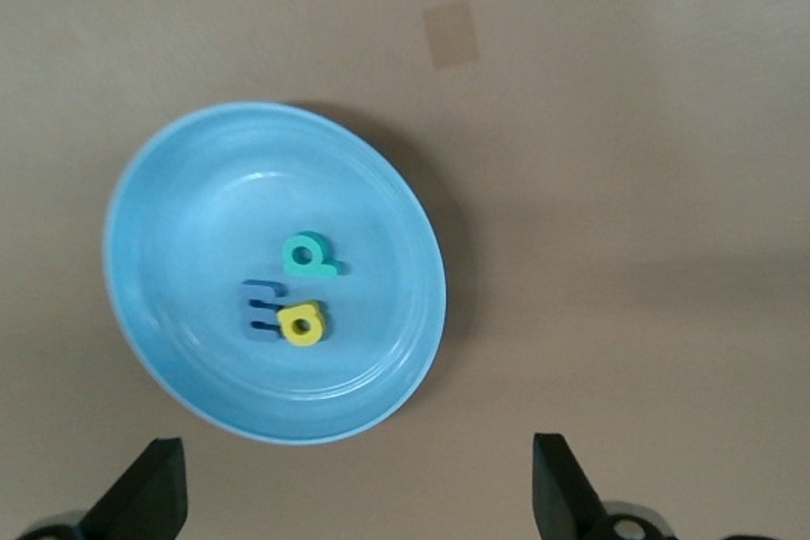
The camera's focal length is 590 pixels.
How big is the sideways gap from the hand to the blue plate at (197, 234), and which way? In cm, please. Number only. Positive means right.
=> -10.8
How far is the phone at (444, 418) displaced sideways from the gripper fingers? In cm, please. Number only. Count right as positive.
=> No phone in this image.
